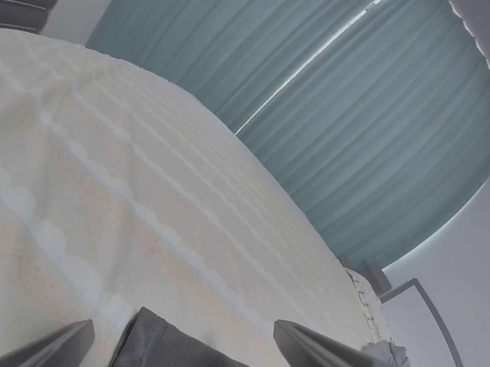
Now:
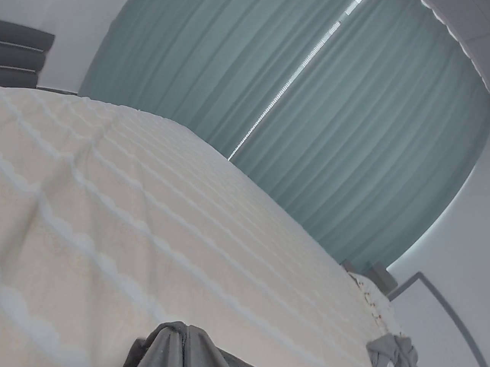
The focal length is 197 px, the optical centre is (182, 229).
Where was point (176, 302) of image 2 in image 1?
[158, 304]
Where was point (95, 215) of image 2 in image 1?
[52, 165]
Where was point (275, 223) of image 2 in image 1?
[281, 207]
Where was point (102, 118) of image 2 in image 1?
[95, 65]
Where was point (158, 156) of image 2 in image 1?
[157, 113]
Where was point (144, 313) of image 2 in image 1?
[102, 324]
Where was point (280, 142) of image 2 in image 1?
[290, 124]
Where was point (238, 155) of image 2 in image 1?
[245, 132]
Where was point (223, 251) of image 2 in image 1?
[227, 232]
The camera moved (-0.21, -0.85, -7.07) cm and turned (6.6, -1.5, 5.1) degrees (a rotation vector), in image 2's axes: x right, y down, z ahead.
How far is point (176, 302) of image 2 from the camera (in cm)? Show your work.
In image 1: (158, 304)
Lens distortion: small
Without the rotation = (158, 304) rotated by (-6.6, 1.5, -5.1) degrees = (170, 333)
Disparity in y = 333 − 302 = 31 px
Pixels from centre = 333 − 229 = 104 px
Depth = (focal length × move down − pixels from centre × move ahead) ÷ disparity = (197 × (-0.85) − 104 × (-7.07)) ÷ 31 = (-167.45 − (-735.28)) ÷ 31 = 567.83 ÷ 31 = 18.3 cm
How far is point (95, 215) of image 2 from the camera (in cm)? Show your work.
In image 1: (52, 165)
Lens distortion: too large to triangulate
Depth ≈ 20.2 cm
